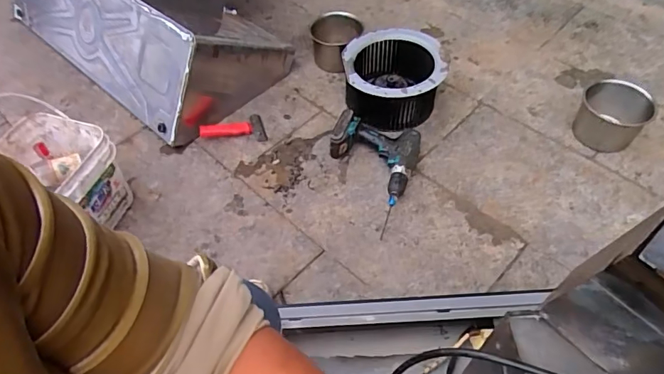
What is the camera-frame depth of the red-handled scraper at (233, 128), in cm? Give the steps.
Edges: (198, 127), (266, 131)
True span parallel to the image plane: about 16.7 cm
Apparent span = sqrt((266 - 198)^2 + (131 - 127)^2) = 68 px
Focal length: about 450 px
Depth = focal length * true span / apparent span = 450 * 16.7 / 68 = 110.5 cm
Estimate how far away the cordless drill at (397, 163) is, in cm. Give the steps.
Edges: (420, 141), (380, 234)
True span parallel to the image plane: about 23.0 cm
Apparent span = sqrt((420 - 380)^2 + (234 - 141)^2) = 101 px
Depth = focal length * true span / apparent span = 450 * 23.0 / 101 = 102.5 cm
